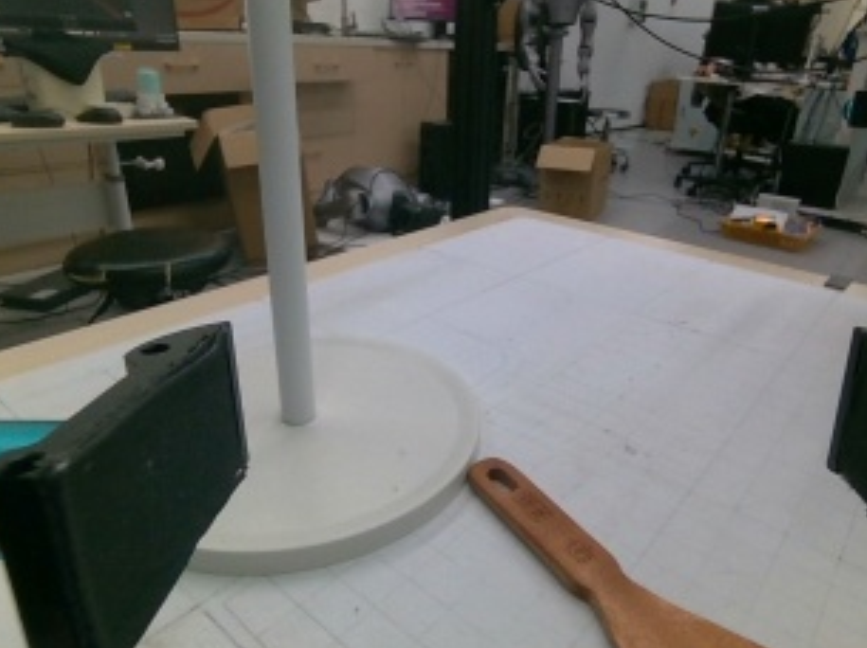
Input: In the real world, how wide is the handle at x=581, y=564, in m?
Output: Something like 0.025 m.
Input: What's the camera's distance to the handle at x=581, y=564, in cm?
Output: The handle at x=581, y=564 sits about 26.4 cm away.
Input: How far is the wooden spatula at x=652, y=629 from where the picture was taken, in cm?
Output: Roughly 23.7 cm.
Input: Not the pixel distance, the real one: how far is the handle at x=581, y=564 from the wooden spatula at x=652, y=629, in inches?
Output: ~1.5 in
